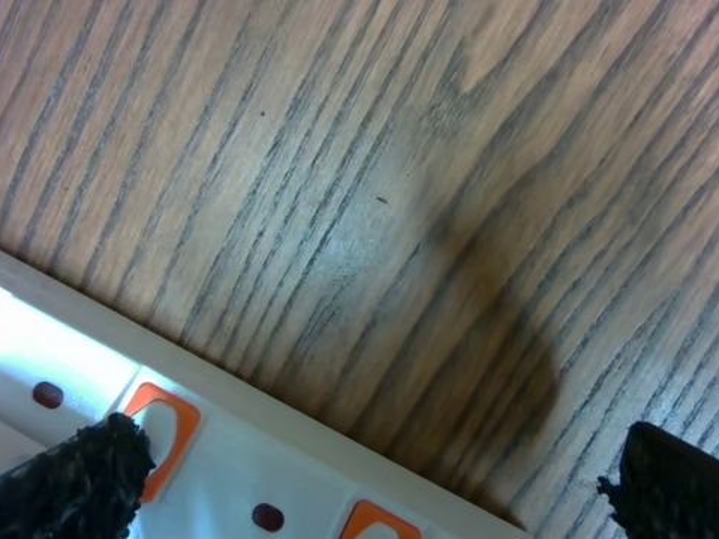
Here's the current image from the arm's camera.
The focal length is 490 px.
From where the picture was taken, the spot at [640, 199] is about 109 mm away.
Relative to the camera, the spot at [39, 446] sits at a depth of 99 mm.
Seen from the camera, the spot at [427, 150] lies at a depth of 116 mm.
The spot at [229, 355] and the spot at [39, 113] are 80 mm apart.
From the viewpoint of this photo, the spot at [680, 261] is 109 mm away.
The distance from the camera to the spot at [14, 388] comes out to 108 mm.
